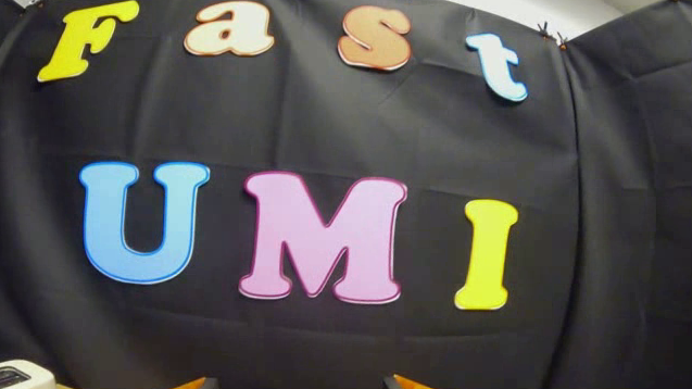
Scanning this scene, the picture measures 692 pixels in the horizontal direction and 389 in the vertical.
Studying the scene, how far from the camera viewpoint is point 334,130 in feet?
2.69

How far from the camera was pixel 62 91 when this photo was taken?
0.72 metres

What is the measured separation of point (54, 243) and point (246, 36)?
787 millimetres

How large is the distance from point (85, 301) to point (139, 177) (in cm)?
37.2

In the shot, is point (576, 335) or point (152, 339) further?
point (576, 335)

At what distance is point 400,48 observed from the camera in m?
0.92

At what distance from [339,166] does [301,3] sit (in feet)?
1.92

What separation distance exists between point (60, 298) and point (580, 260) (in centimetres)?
141.8

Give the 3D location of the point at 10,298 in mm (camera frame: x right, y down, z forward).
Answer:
(-887, 283, 588)

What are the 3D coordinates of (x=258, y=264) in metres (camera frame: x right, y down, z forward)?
(-0.186, 0.169, 0.726)

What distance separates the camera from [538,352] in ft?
2.66

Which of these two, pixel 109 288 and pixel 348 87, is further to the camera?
pixel 348 87

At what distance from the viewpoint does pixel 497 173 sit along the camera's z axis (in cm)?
87.9

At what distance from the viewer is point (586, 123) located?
0.96m

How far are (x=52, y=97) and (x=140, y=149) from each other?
39.1 centimetres

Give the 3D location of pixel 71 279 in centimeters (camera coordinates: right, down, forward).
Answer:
(-65.4, 21.5, 64.3)

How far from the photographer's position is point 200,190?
742 millimetres

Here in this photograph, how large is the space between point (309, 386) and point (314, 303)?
22.7 cm

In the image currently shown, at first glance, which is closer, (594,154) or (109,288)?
(109,288)

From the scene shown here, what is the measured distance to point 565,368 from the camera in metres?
0.79

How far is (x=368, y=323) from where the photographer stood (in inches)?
29.22
